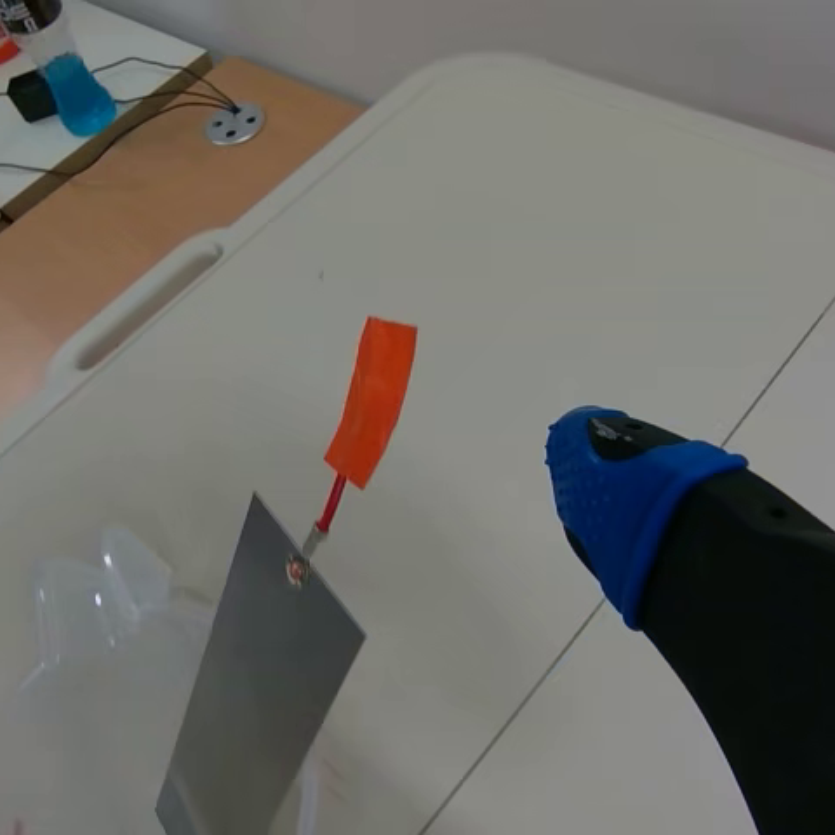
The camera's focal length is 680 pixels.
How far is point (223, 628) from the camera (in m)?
0.185
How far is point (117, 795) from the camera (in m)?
0.253
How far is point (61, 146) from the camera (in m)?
0.851
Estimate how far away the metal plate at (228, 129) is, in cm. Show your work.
Physical size ≈ 7.2 cm
Edges: (208, 135), (263, 114)
Size in pixels = √((263 − 208)² + (135 − 114)²) = 59 px
Distance from the camera = focal length × physical size ÷ size in pixels = 680 × 7.2 ÷ 59 = 83.0 cm
